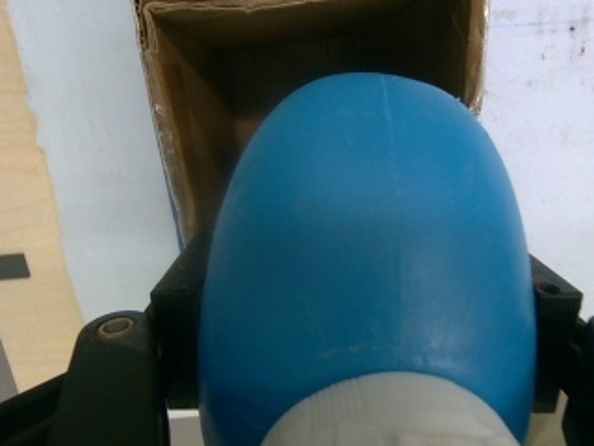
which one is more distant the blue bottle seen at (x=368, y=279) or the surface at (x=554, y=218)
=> surface at (x=554, y=218)
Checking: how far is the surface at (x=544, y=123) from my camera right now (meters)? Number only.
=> 0.293
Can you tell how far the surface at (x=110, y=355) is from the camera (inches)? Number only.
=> 2.5
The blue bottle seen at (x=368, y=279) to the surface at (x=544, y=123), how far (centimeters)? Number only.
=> 29.9
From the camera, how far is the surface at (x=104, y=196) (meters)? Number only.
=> 0.311
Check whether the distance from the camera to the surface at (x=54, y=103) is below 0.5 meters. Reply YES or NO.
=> YES
